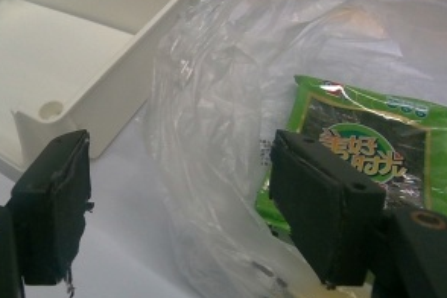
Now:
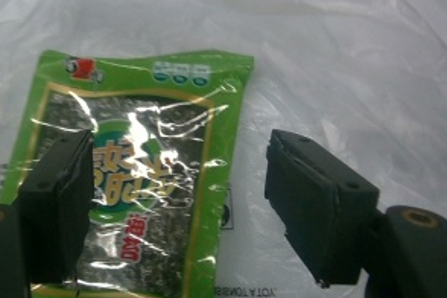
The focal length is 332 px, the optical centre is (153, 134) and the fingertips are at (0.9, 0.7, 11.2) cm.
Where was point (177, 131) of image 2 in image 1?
[403, 140]
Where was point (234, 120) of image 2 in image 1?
out of view
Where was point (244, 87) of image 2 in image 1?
out of view
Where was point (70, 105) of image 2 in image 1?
[325, 109]
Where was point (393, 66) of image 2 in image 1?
out of view
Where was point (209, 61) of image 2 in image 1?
[427, 104]
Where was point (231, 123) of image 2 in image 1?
[445, 144]
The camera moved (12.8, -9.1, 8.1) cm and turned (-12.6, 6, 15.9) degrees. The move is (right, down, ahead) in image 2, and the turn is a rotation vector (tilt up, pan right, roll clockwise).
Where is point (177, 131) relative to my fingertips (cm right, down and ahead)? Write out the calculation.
Match in image 1: (403, 140)
Lens distortion: small
With the camera's turn undone = (403, 140) rotated by (12.6, -6, -15.9) degrees = (344, 6)
Disparity in x = 344 - 177 = 167 px
Pixels from centre = 344 - 153 = 191 px
Depth = (focal length × move right - pixels from centre × move ahead) / disparity = (332 × 12.8 - 191 × 8.1) / 167 = (4249.6 - 1547.1) / 167 = 2702.5 / 167 = 16.2 cm
Right of the camera = (x - centre x) × depth / focal length = (177 - 153) × 16.2 / 332 = 1.2 cm
Down from the camera = (y - centre y) × depth / focal length = (131 - 134) × 16.2 / 332 = -0.1 cm
Offset = (right, down, depth) - fingertips = (1.2, -0.1, 16.2) - (0.9, 0.7, 11.2) = (0.3, -0.8, 5.0) cm
Would closing now pinch that exact spot? no
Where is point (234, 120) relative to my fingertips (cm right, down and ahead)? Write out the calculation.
Match in image 1: out of view, so can't triangulate
Estimated depth ≈ 15.5 cm
Right of the camera = (x - centre x) × depth / focal length = (234 - 153) × 15.5 / 332 = 3.8 cm
Down from the camera = (y - centre y) × depth / focal length = (120 - 134) × 15.5 / 332 = -0.7 cm
Offset = (right, down, depth) - fingertips = (3.8, -0.7, 15.5) - (0.9, 0.7, 11.2) = (2.9, -1.4, 4.3) cm
Would closing now pinch that exact spot? no
